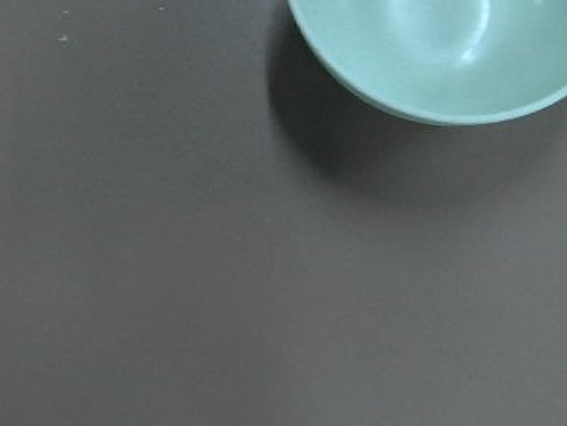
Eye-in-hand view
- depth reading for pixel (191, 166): 315 mm.
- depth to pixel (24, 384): 303 mm.
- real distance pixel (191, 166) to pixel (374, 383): 122 mm.
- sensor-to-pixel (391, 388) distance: 307 mm.
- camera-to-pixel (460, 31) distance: 318 mm.
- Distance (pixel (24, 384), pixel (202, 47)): 167 mm.
